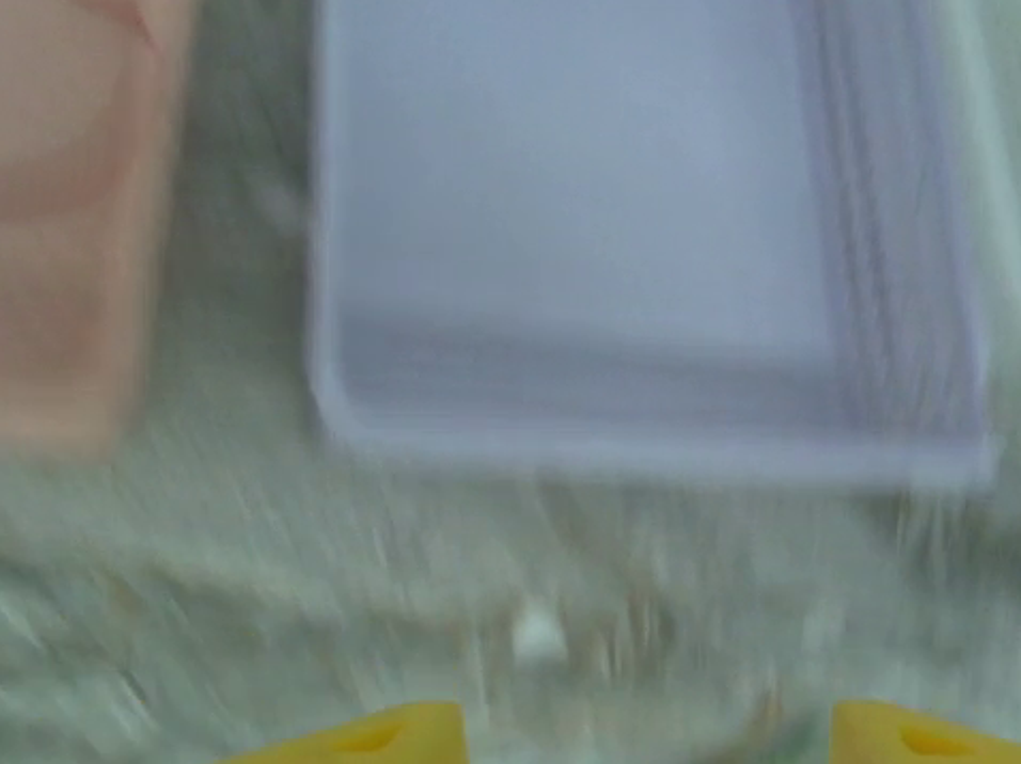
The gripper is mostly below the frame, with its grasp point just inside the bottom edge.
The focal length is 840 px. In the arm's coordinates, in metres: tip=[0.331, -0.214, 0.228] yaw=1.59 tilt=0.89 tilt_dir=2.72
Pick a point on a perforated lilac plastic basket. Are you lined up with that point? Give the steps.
Perforated lilac plastic basket: at (639, 229)
Where the gripper would land if it went straight down: (341, 725)
Offset right in the picture ≈ 0.102 m
Offset up in the picture ≈ 0.209 m
Picture right, in the arm's axes = (cos(yaw), sin(yaw)) = (cos(1.59), sin(1.59)) = (-0.019, 1.000)
Picture up, in the arm's axes = (-sin(yaw), cos(yaw)) = (-1.000, -0.019)
Move = offset right × picture right + offset up × picture up = 0.102 × (-0.019, 1.000) + 0.209 × (-1.000, -0.019) = (-0.211, 0.098) m
New position = tip + move = (0.331, -0.214) + (-0.211, 0.098) = (0.120, -0.116) m
Length of the move = √((-0.211)² + 0.098²) = 0.233 m
Lined up (within 0.02 m)? 0.233 ≥ 0.02, so no
